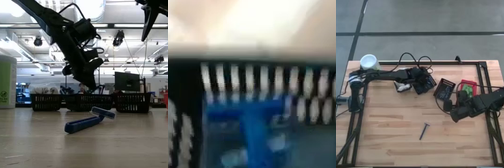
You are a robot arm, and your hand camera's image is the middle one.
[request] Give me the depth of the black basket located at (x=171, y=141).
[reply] 15.6 cm
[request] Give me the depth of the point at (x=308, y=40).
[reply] 22.0 cm
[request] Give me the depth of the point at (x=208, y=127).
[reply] 19.3 cm
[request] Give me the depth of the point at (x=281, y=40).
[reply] 22.1 cm
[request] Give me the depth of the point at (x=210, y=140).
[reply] 19.0 cm
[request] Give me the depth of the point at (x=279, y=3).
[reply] 23.3 cm
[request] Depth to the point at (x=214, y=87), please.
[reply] 16.7 cm
